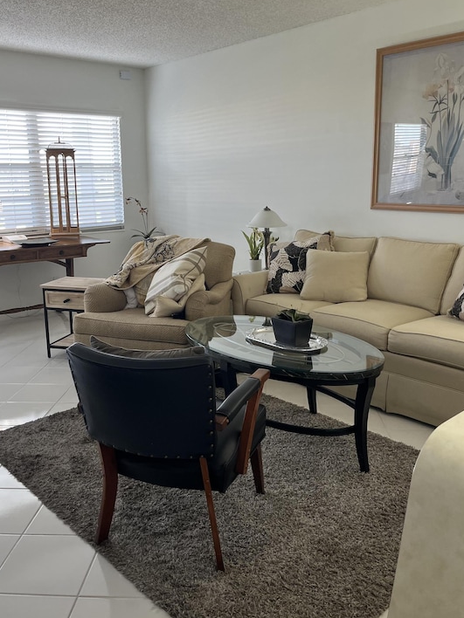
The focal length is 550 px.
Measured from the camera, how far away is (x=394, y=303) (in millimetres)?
3703

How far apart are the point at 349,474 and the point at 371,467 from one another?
13cm

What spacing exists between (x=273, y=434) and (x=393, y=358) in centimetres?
81

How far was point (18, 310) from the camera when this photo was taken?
5027mm

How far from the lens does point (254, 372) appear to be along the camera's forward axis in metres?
2.36

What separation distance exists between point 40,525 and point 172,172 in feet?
14.3

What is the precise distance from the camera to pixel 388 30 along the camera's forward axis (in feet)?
12.5

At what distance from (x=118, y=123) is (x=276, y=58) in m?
2.07

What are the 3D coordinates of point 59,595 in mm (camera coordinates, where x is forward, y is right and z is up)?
(1826, -560, -931)

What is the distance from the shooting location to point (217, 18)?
400 centimetres

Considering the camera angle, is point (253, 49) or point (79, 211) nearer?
point (253, 49)

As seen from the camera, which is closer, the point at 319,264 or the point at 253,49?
the point at 319,264

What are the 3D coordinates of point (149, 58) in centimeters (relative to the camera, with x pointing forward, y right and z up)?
(533, -81, 247)

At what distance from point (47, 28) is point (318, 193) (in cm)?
247

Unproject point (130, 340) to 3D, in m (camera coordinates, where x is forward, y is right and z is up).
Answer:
(3.55, -0.65, -0.20)

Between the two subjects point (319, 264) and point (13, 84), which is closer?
point (319, 264)

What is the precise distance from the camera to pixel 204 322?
328cm

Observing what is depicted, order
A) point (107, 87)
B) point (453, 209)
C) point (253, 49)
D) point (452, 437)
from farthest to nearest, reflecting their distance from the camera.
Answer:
1. point (107, 87)
2. point (253, 49)
3. point (453, 209)
4. point (452, 437)

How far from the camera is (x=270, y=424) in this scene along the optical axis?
265 centimetres

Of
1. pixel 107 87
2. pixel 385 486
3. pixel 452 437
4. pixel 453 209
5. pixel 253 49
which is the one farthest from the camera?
pixel 107 87

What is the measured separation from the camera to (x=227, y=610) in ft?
5.74

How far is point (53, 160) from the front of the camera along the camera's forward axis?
545 centimetres

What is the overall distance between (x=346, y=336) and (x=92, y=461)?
1420 millimetres
